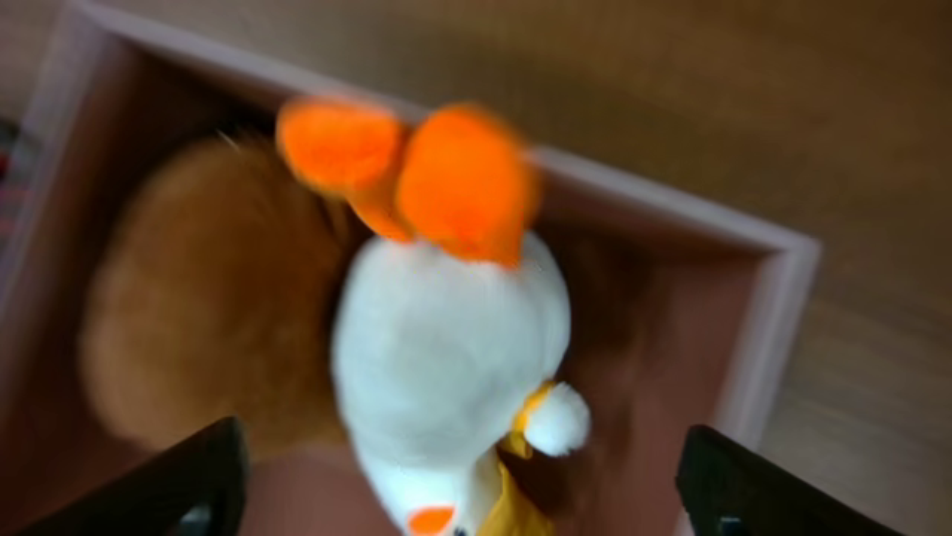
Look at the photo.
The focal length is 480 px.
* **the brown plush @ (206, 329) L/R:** left
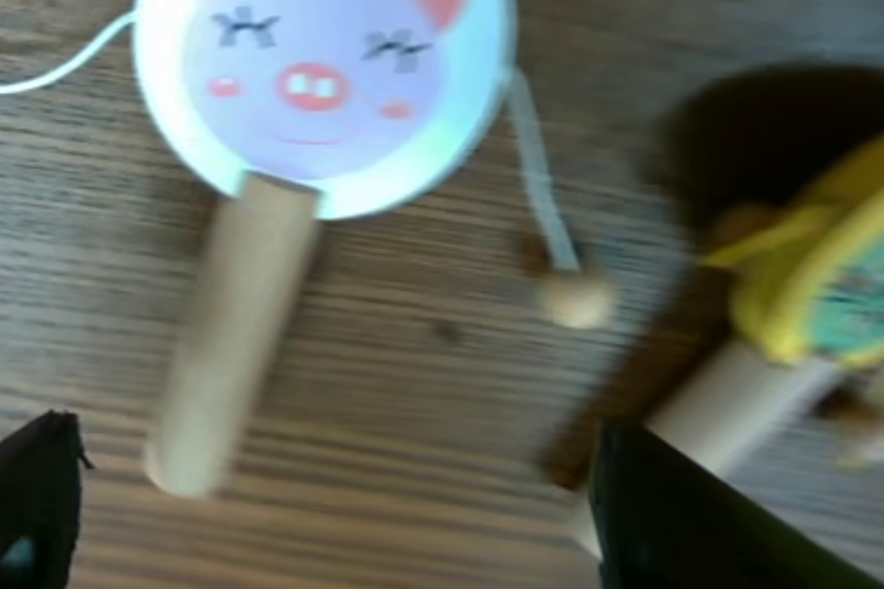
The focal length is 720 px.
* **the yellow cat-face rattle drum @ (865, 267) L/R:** right
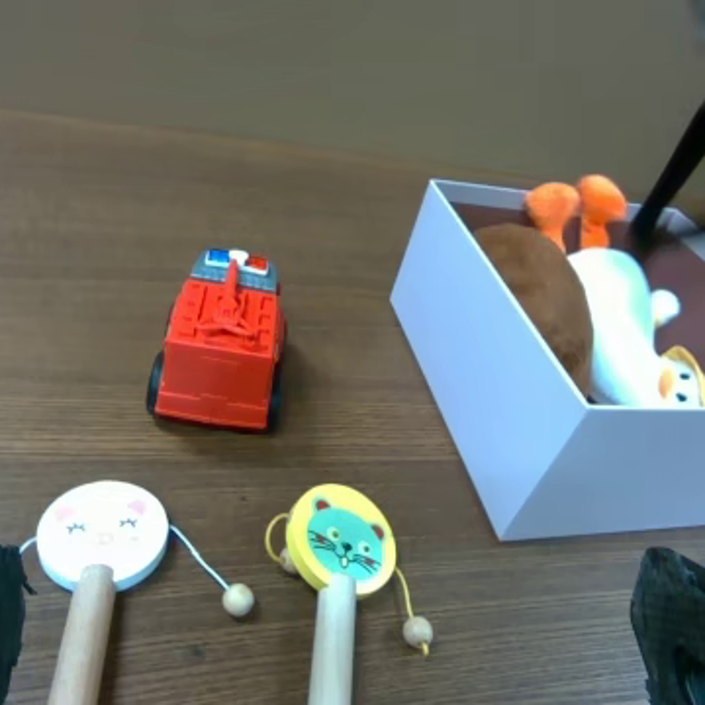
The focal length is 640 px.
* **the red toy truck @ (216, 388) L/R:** left
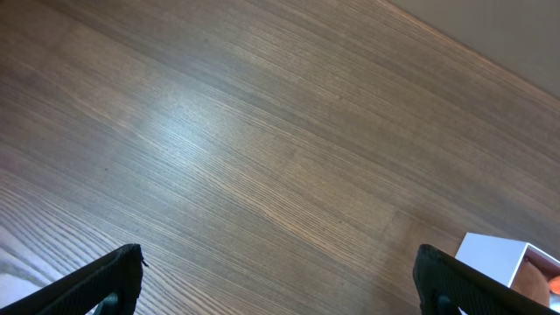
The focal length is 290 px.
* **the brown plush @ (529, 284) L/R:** right
